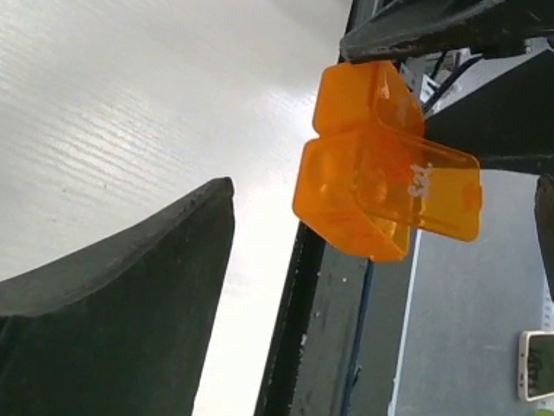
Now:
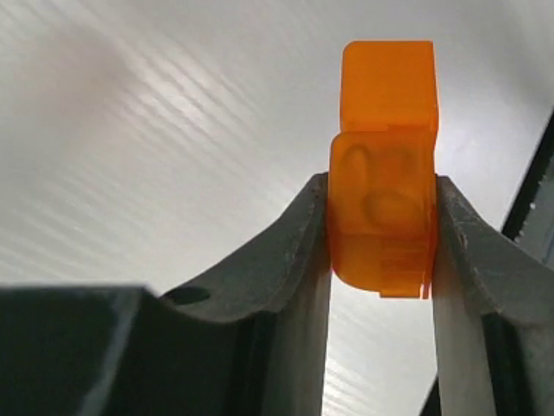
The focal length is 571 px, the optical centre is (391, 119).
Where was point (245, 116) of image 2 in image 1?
out of view
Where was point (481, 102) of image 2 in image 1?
[227, 91]
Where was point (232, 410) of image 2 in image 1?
on the gripper
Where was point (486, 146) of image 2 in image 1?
[251, 130]
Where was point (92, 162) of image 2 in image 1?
out of view
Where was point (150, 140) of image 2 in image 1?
out of view
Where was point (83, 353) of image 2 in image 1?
on the gripper
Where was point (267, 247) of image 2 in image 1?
on the gripper
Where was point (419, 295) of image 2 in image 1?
moved
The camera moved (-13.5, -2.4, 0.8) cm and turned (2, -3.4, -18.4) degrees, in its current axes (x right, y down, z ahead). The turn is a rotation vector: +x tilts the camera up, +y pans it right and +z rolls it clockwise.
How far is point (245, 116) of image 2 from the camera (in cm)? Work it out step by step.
Match in image 1: out of view, so can't triangulate
Estimated depth ~ 22.4 cm
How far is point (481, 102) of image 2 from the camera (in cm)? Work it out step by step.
Match in image 1: (227, 91)
Lens distortion: small
Corrected for the turn = (227, 91) rotated by (-2, 3.4, 18.4) degrees = (277, 67)
Shift in x = 277 - 481 = -204 px
Pixels from centre = 277 - 391 = -114 px
Depth = (focal length * move right - pixels from centre * move ahead) / shift = (571 * (-13.5) - (-114) * 0.8) / (-204) = (-7708.5 - (-91.2)) / (-204) = -7617.3 / (-204) = 37.3 cm
